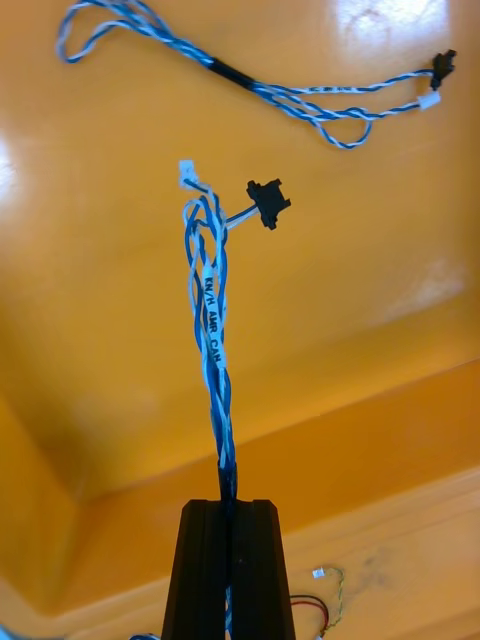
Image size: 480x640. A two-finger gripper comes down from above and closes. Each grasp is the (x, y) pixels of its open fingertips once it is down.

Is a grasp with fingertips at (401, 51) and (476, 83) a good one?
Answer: Yes

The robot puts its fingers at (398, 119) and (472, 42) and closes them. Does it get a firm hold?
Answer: No

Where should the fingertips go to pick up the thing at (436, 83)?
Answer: [[396, 58], [468, 105]]

